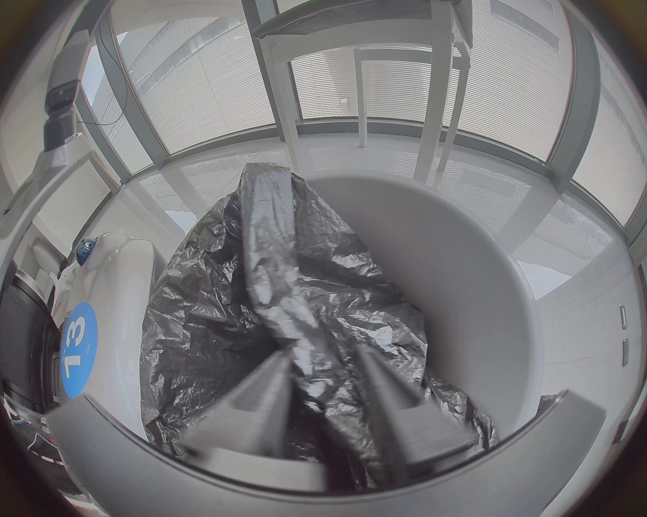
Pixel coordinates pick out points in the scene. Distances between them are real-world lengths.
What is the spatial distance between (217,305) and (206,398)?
0.196ft

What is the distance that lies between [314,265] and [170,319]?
0.101 meters

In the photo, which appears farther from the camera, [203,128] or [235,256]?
[203,128]

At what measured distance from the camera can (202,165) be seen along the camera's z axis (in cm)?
85.7

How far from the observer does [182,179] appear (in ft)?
2.667

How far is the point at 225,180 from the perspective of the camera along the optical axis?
674mm

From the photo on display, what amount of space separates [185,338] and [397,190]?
0.167 meters

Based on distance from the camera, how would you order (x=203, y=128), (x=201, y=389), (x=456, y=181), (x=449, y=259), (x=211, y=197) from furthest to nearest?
(x=203, y=128) > (x=211, y=197) > (x=456, y=181) > (x=449, y=259) > (x=201, y=389)

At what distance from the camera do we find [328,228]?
0.396 ft

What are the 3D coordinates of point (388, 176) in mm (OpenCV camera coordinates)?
(46, -57, 110)

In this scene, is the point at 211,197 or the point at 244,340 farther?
the point at 211,197

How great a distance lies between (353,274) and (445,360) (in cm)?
9.7

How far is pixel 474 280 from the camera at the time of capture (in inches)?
3.40

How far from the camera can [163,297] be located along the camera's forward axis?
0.275 ft

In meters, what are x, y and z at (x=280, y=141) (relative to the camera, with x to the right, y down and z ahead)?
(-0.226, -0.622, 0.807)

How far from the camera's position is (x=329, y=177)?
12.1cm

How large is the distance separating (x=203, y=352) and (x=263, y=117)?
119.9 centimetres

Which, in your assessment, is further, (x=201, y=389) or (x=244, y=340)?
(x=244, y=340)

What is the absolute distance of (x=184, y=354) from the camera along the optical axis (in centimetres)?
7.9

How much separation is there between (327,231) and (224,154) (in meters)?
1.138

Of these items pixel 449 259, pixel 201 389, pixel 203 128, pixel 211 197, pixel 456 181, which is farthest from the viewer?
pixel 203 128

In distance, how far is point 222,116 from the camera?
83.4 centimetres

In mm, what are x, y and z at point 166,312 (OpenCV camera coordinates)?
(-97, 33, 82)
